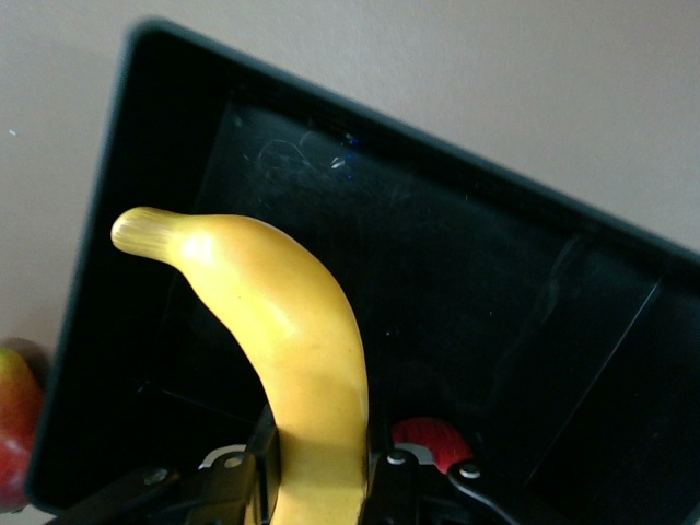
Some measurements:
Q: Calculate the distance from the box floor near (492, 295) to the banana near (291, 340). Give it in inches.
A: 7.7 inches
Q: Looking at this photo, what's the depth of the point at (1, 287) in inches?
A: 11.6 inches
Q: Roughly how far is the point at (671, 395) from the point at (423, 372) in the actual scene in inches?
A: 6.1 inches
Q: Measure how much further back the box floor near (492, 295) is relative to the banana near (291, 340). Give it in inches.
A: 6.1 inches
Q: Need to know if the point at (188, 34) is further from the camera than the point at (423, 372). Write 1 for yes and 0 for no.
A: 0
